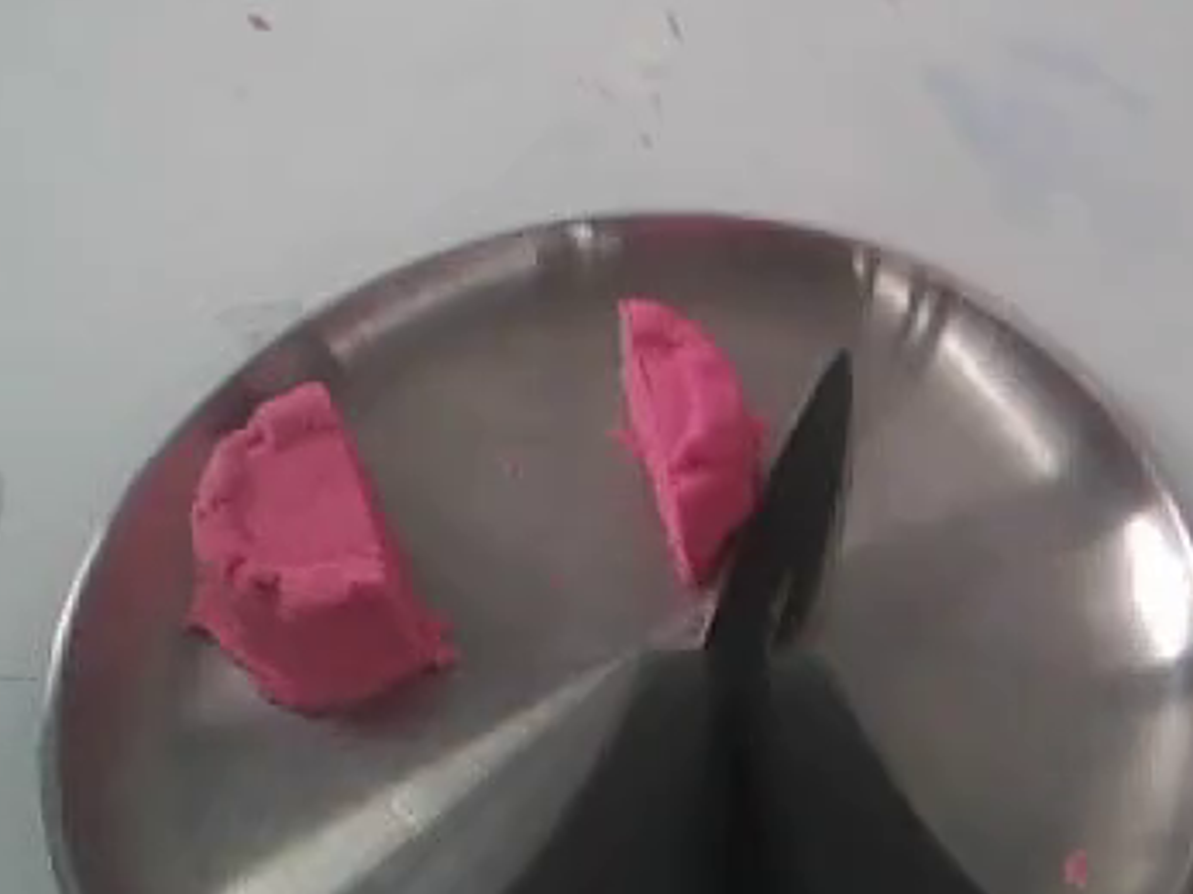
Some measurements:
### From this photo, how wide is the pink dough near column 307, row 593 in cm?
4.7

